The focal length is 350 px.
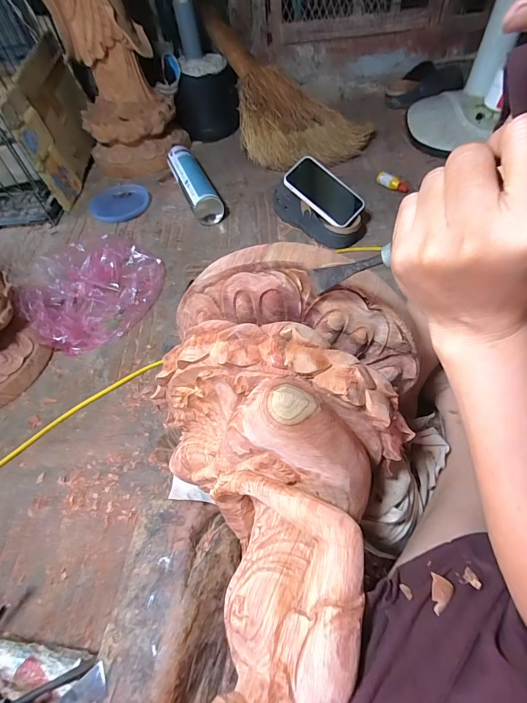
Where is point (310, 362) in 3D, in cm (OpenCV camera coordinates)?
(3.3, 0.8, 25.2)

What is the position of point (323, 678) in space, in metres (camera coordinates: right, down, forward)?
(0.035, 0.191, 0.206)

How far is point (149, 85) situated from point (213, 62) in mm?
169

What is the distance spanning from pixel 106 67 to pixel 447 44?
0.92 m

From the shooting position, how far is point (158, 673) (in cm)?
27.8

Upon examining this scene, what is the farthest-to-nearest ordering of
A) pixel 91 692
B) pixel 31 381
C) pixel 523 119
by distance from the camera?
pixel 31 381, pixel 91 692, pixel 523 119

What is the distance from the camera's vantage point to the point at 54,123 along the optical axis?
0.82 meters

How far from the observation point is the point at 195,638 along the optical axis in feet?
0.98

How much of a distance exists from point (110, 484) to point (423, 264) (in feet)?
1.51

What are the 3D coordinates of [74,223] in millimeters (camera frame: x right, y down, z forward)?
(-447, -303, 835)

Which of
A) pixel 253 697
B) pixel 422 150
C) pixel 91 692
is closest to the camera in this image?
pixel 253 697

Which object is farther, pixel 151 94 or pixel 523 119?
pixel 151 94

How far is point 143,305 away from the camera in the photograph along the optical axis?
0.64m

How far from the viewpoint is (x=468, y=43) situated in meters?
0.99

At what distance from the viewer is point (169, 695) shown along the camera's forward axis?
10.74 inches

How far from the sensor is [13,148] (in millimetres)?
710

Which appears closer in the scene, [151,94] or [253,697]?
[253,697]

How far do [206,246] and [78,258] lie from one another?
9.59 inches

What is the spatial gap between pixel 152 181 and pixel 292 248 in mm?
753

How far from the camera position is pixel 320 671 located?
208mm

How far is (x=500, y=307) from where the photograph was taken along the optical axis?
0.18 meters

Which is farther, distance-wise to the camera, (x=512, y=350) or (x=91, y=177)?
(x=91, y=177)

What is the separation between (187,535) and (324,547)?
157 millimetres
